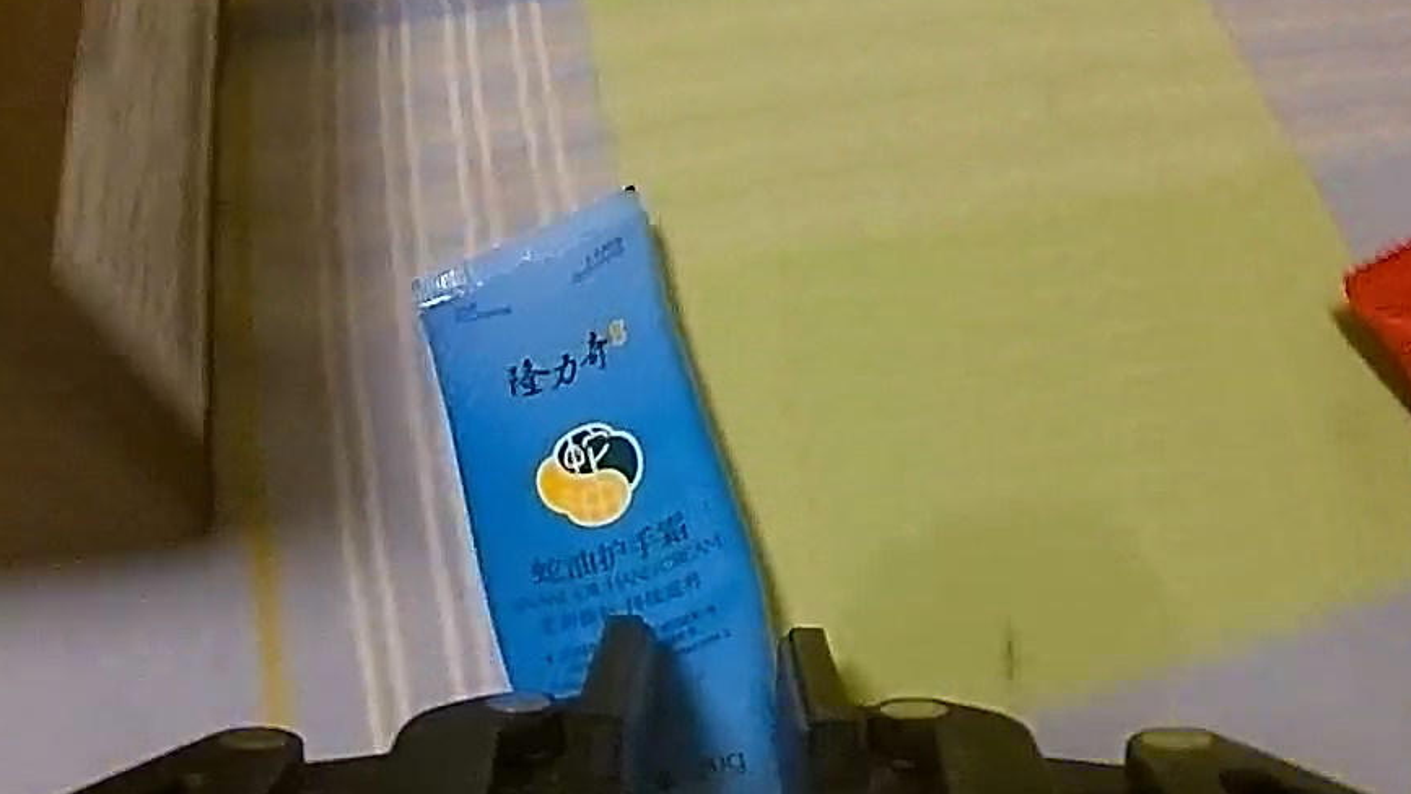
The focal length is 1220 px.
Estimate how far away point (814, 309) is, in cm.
22.1
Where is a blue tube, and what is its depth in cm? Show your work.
Location: (588, 469)
Endpoints: (481, 576), (738, 510)
Apparent span = √((738 - 481)² + (576 - 510)²) = 265 px
Physical span ≈ 4.1 cm
Distance = focal length × physical span / apparent span = 1220 × 4.1 / 265 = 18.9 cm
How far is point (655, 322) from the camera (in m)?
0.199
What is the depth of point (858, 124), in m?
0.242
